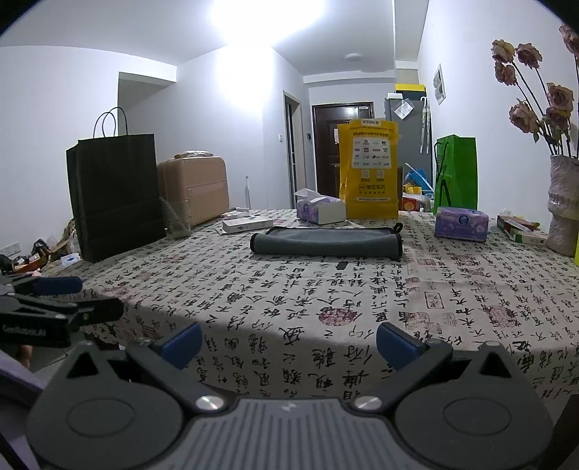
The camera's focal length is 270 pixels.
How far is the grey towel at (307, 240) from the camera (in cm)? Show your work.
Physical span ≈ 28.8 cm
Edges: (250, 240), (401, 240)
Apparent span = 401 - 250 = 151 px
Distance from the camera = focal length * physical span / apparent span = 270 * 28.8 / 151 = 51.5 cm
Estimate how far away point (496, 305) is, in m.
0.272
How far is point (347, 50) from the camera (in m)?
3.004
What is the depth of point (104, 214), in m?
0.561
